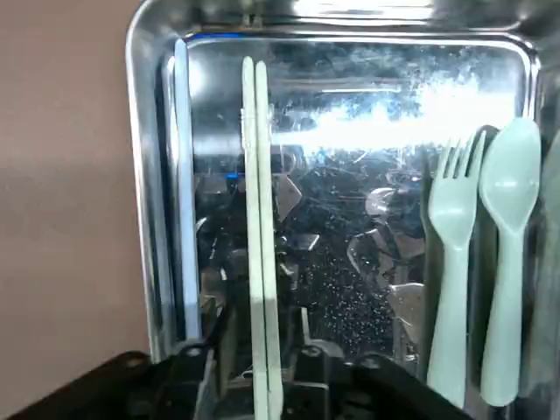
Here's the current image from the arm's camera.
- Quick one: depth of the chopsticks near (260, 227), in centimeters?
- 16.2cm
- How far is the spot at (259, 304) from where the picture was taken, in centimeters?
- 16.5cm
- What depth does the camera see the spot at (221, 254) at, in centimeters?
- 16.6cm
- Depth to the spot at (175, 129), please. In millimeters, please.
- 157mm
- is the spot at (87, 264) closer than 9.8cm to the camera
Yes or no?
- no
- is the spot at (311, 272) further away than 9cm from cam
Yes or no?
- yes
